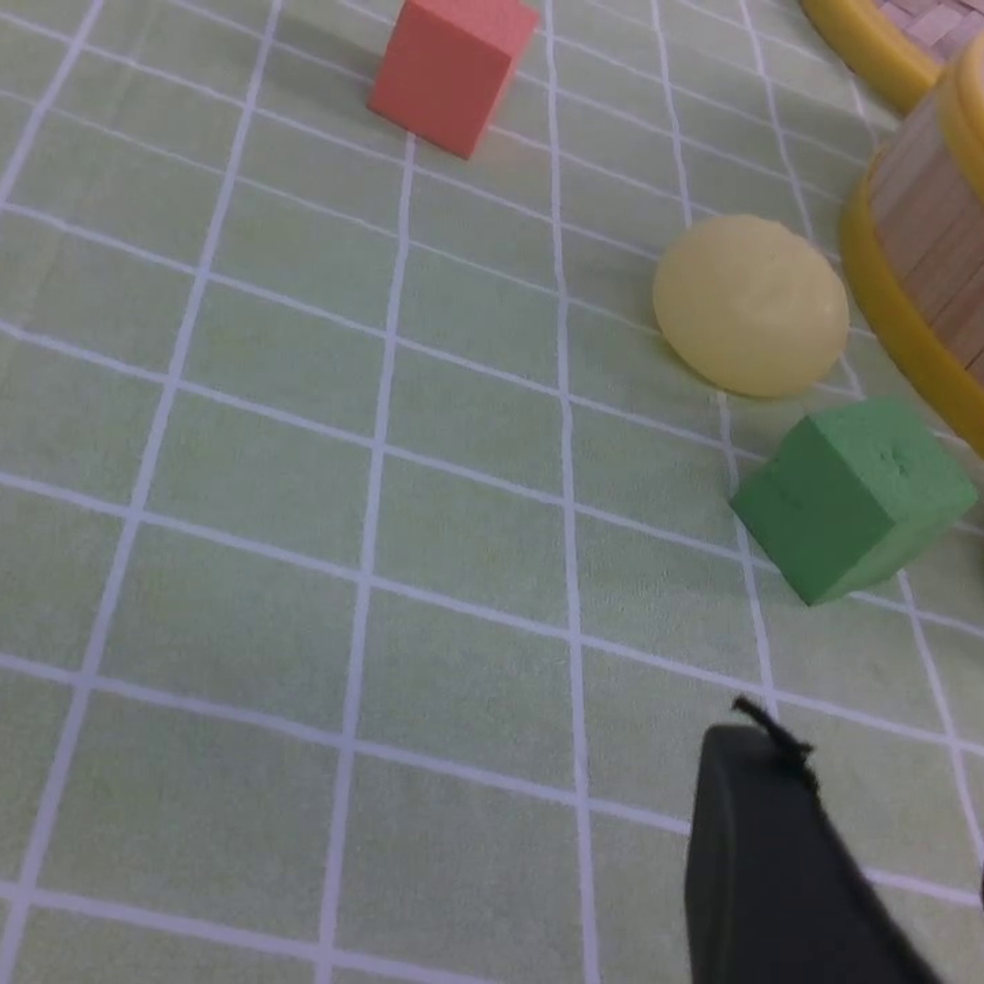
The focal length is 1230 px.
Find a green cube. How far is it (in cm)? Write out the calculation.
Pixel: (861, 489)
Opposite edges: (774, 560), (927, 430)
Size in the image = sqrt((927 - 774)^2 + (560 - 430)^2) = 201 px
Real size ≈ 4.8 cm
Depth = focal length * real size / size in the image = 1230 * 4.8 / 201 = 29.4 cm
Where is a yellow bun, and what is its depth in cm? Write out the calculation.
Pixel: (745, 289)
Opposite edges: (668, 248), (833, 363)
Size in the image = sqrt((833 - 668)^2 + (363 - 248)^2) = 201 px
Real size ≈ 5.4 cm
Depth = focal length * real size / size in the image = 1230 * 5.4 / 201 = 33.0 cm
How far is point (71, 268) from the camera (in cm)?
27.9
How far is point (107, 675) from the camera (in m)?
0.216
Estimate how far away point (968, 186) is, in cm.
37.0
